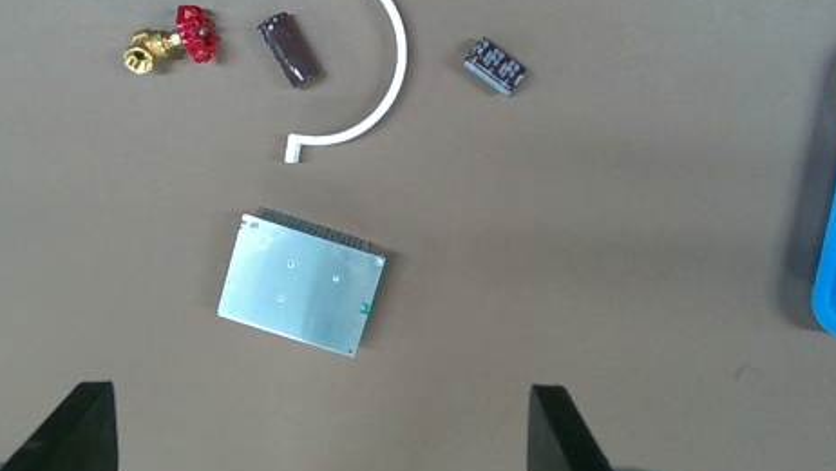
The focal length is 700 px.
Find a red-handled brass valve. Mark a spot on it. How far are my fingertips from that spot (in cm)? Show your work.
Where the fingertips would meet: pixel (321, 423), depth ≈ 16.4 cm
Red-handled brass valve: pixel (192, 33), depth ≈ 58.5 cm
Forward = object depth - fingertip depth = 58.5 - 16.4 = 42.1 cm
Right of the fingertips ≈ -13.4 cm
Down from the fingertips ≈ -16.6 cm
Straight-line distance = √(forward² + right² + down²) = √(42.1² + (-13.4)² + (-16.6)²) = 47.2 cm
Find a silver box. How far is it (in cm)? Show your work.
Pixel: (301, 281)
Opposite edges: (231, 258), (371, 302)
Size in the image = √((371 - 231)² + (302 - 258)²) = 147 px
Physical size ≈ 13.0 cm
Depth = focal length · physical size / size in the image = 700 · 13.0 / 147 = 61.9 cm
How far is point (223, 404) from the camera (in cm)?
68.6
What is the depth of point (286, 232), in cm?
61.4
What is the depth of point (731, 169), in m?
0.615
